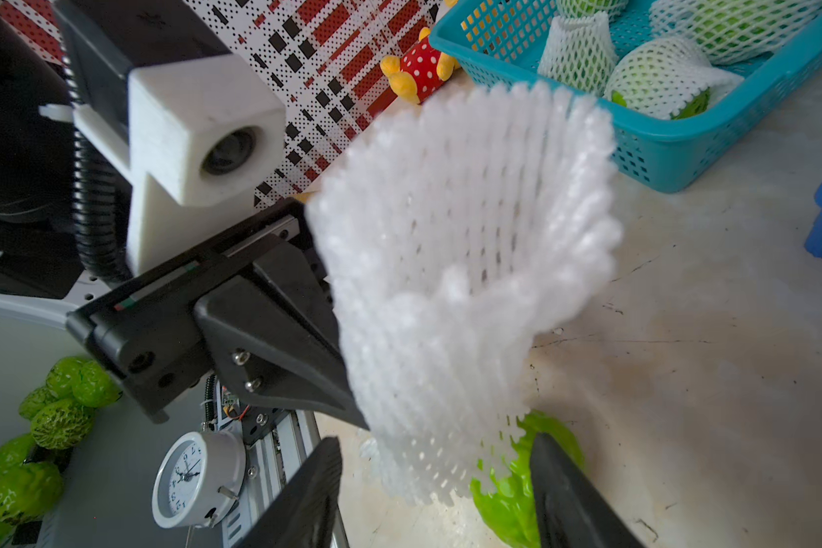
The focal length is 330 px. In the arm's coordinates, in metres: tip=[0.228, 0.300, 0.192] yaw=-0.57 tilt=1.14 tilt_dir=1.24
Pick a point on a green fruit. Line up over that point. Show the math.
Green fruit: pixel (509, 511)
Spot straight below the gripper: (530, 492)
Error right in the image ~ -0.015 m
Error up in the image ~ -0.008 m
Image right, in the arm's axes = (cos(yaw), sin(yaw)) = (cos(-0.57), sin(-0.57)) = (0.842, -0.540)
Image up, in the arm's axes = (-sin(yaw), cos(yaw)) = (0.540, 0.842)
Move = error right * image right + error up * image up = -0.015 * (0.842, -0.540) + (-0.008) * (0.540, 0.842) = (-0.017, 0.001) m
New position = tip + move = (0.228, 0.300) + (-0.017, 0.001) = (0.211, 0.301) m
Length of the move = sqrt((-0.017)**2 + 0.001**2) = 0.017 m
Lined up already (within 0.02 m)? 0.017 < 0.02, so yes
